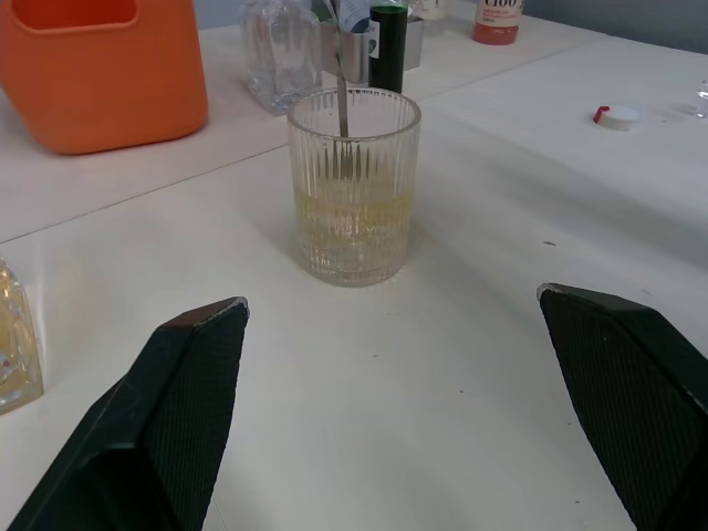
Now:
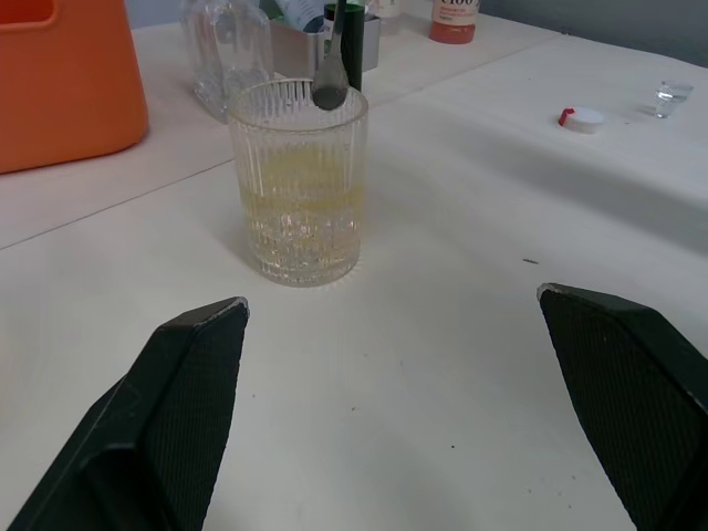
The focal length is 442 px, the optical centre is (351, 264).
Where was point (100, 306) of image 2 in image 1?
[164, 266]
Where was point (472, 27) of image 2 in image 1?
[515, 28]
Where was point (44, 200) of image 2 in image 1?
[118, 178]
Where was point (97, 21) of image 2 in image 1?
[171, 23]
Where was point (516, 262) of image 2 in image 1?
[537, 245]
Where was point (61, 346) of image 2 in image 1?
[133, 296]
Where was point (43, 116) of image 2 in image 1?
[121, 105]
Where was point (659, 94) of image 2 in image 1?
[700, 93]
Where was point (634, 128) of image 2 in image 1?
[671, 127]
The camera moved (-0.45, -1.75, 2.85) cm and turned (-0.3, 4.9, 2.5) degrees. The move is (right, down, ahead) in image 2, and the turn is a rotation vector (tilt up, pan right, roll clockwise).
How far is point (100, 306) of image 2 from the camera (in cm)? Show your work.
Same point in image 1: (164, 266)
Lens distortion: small
Corrected for the turn = (164, 266) rotated by (0.3, -4.9, -2.5) degrees = (118, 273)
Disparity in y = 273 - 306 = -33 px
Pixels from centre = 273 - 264 = 9 px
Depth = (focal length × move down - pixels from centre × move ahead) / disparity = (442 × (-1.75) - 9 × 2.85) / (-33) = (-773.5 - 25.65) / (-33) = -799.15 / (-33) = 24.2 cm
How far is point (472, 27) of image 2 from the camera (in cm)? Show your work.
Same point in image 1: (515, 28)
Lens distortion: small
Corrected for the turn = (515, 28) rotated by (0.3, -4.9, -2.5) degrees = (464, 25)
Disparity in x = 464 - 472 = -8 px, too small to triangulate
Depth ≈ 59.9 cm
